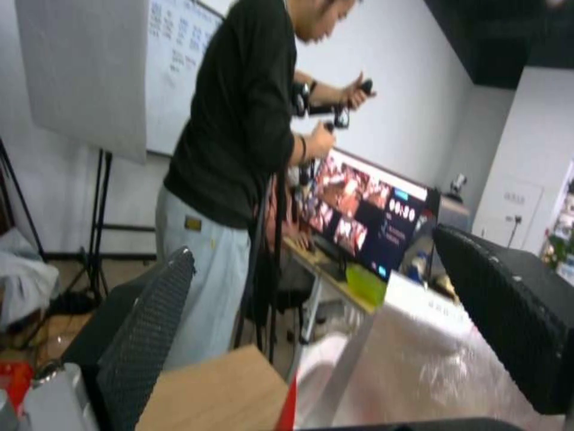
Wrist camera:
depth at the point at (x=153, y=103) = 212.4 cm
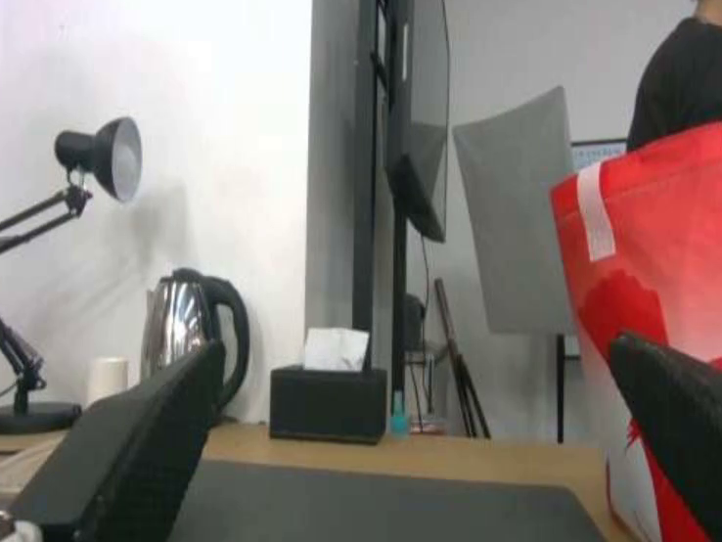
depth at the point at (x=464, y=450) = 82.7 cm
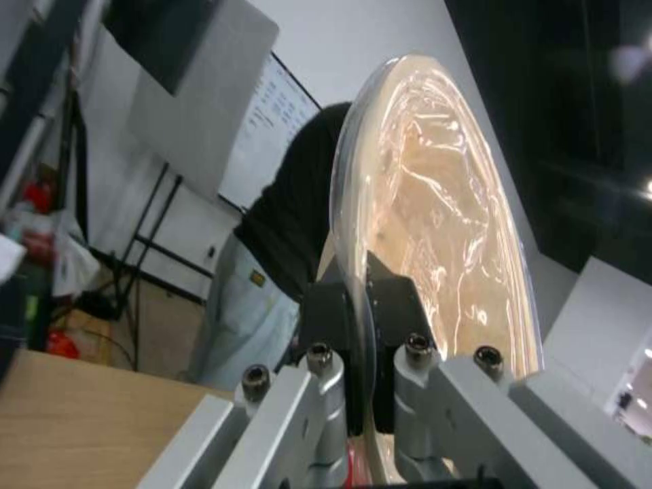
depth at the point at (x=365, y=228) = 13.0 cm
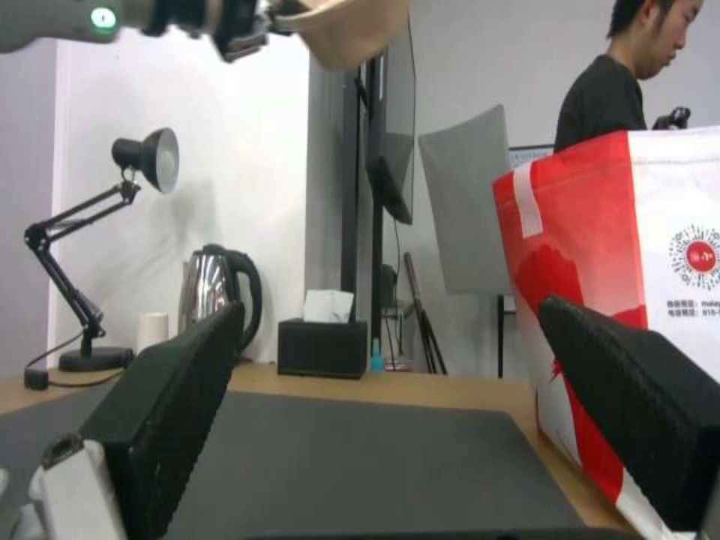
depth at the point at (x=470, y=281) = 198.5 cm
